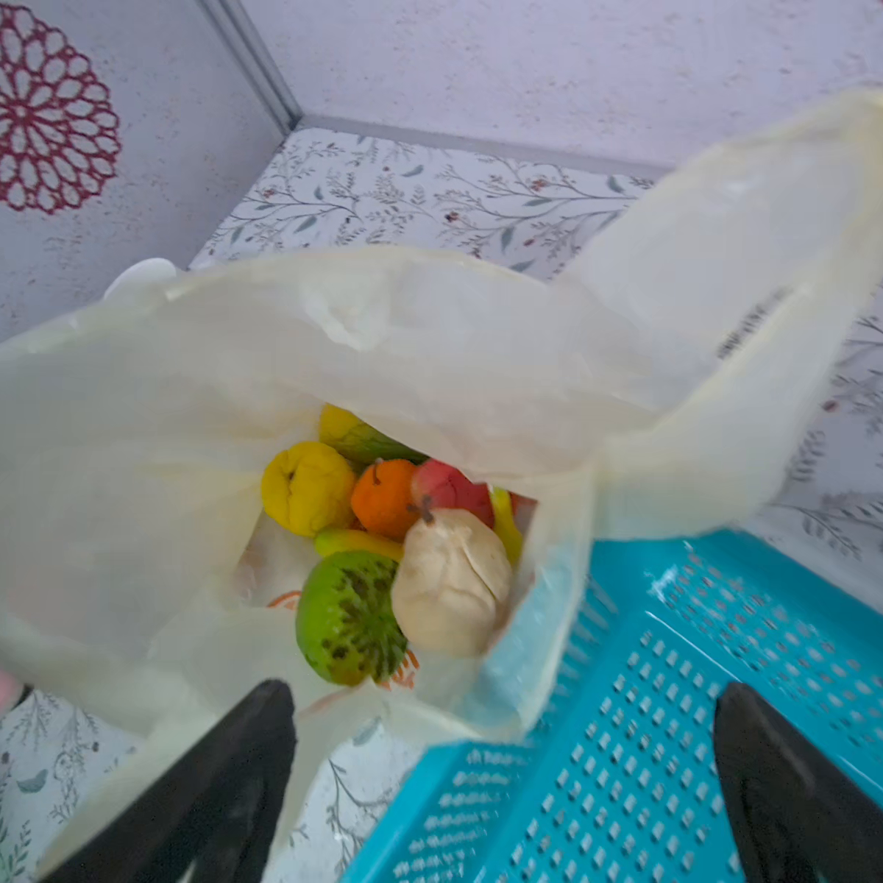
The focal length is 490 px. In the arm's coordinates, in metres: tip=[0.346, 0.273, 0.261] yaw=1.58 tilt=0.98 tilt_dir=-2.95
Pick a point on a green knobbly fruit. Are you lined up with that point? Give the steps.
Green knobbly fruit: pixel (351, 639)
Spot straight below the gripper: (604, 710)
Offset right in the image ≈ -0.130 m
Offset up in the image ≈ 0.034 m
Image right, in the arm's axes = (cos(yaw), sin(yaw)) = (cos(1.58), sin(1.58)) = (-0.009, 1.000)
Image up, in the arm's axes = (-sin(yaw), cos(yaw)) = (-1.000, -0.009)
Move = offset right · image right + offset up · image up = -0.130 · (-0.009, 1.000) + 0.034 · (-1.000, -0.009) = (-0.033, -0.130) m
New position = tip + move = (0.346, 0.273) + (-0.033, -0.130) = (0.313, 0.143) m
Distance to move = √((-0.033)² + (-0.130)²) = 0.134 m
Lined up (within 0.02 m)? 0.134 ≥ 0.02, so no
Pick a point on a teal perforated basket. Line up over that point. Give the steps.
Teal perforated basket: pixel (591, 804)
Spot straight below the gripper: (604, 710)
Offset right in the image ≈ -0.012 m
Offset up in the image ≈ -0.045 m
Image right, in the arm's axes = (cos(yaw), sin(yaw)) = (cos(1.58), sin(1.58)) = (-0.009, 1.000)
Image up, in the arm's axes = (-sin(yaw), cos(yaw)) = (-1.000, -0.009)
Move = offset right · image right + offset up · image up = -0.012 · (-0.009, 1.000) + (-0.045) · (-1.000, -0.009) = (0.045, -0.012) m
New position = tip + move = (0.346, 0.273) + (0.045, -0.012) = (0.391, 0.261) m
Distance to move = √(0.045² + (-0.012)²) = 0.047 m
Already lined up (within 0.02 m)? 0.047 ≥ 0.02, so no
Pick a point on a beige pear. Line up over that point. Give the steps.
Beige pear: pixel (454, 572)
Spot straight below the gripper: (604, 710)
Offset right in the image ≈ -0.062 m
Offset up in the image ≈ 0.060 m
Image right, in the arm's axes = (cos(yaw), sin(yaw)) = (cos(1.58), sin(1.58)) = (-0.009, 1.000)
Image up, in the arm's axes = (-sin(yaw), cos(yaw)) = (-1.000, -0.009)
Move = offset right · image right + offset up · image up = -0.062 · (-0.009, 1.000) + 0.060 · (-1.000, -0.009) = (-0.059, -0.063) m
New position = tip + move = (0.346, 0.273) + (-0.059, -0.063) = (0.287, 0.210) m
Distance to move = √((-0.059)² + (-0.063)²) = 0.086 m
Already lined up (within 0.02 m)? 0.086 ≥ 0.02, so no
